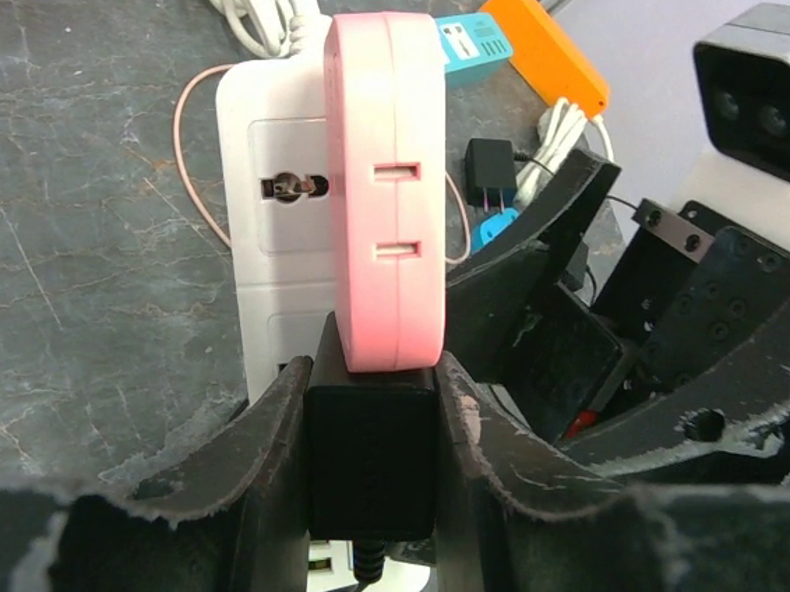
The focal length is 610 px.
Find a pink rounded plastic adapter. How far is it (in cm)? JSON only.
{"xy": [385, 57], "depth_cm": 9.8}
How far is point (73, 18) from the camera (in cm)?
32.5
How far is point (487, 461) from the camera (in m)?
0.085
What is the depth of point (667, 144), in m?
0.628
